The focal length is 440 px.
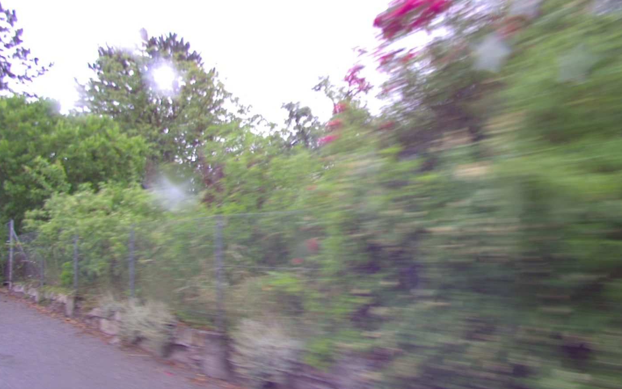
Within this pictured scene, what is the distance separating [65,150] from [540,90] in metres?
14.0

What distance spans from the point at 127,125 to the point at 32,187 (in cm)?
1022

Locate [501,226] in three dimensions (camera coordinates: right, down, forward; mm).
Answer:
(980, 161, 2167)

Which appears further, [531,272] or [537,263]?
[537,263]

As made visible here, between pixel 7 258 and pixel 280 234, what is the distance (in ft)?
29.1

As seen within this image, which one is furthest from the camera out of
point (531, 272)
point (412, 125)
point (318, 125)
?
point (318, 125)

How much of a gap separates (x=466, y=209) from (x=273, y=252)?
3506 mm

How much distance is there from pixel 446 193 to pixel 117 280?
680 centimetres

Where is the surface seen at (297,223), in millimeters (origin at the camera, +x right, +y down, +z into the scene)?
(-145, 327, 5070)

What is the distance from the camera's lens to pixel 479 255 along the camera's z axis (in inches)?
86.5

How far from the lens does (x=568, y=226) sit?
1976mm

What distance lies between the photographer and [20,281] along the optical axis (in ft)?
34.1

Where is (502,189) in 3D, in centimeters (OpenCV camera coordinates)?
(106, -3, 235)

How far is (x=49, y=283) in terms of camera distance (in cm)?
890

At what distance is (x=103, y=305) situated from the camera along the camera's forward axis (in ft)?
40.2

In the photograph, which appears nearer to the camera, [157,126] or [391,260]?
[391,260]

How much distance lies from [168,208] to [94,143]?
5.99 metres

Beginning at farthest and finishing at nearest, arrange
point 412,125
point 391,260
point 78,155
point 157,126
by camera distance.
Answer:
point 157,126 > point 78,155 > point 412,125 > point 391,260

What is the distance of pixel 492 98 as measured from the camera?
3.17 metres

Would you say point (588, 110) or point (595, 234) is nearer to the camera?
point (595, 234)

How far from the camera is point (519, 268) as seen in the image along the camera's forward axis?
227cm

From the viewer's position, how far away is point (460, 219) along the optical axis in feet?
8.41

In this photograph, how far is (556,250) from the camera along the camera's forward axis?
196 centimetres
